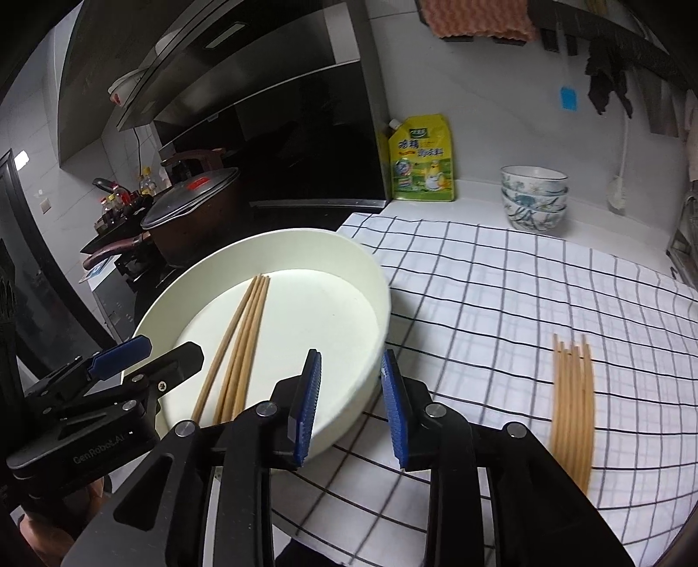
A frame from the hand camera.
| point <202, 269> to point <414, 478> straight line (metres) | 0.340 |
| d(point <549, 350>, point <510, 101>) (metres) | 0.415 |
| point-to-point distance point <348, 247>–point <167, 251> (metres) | 0.296 |
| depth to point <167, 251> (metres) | 0.348 |
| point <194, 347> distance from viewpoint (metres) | 0.131 |
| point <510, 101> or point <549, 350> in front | point <549, 350> |
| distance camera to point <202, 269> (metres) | 0.319 |
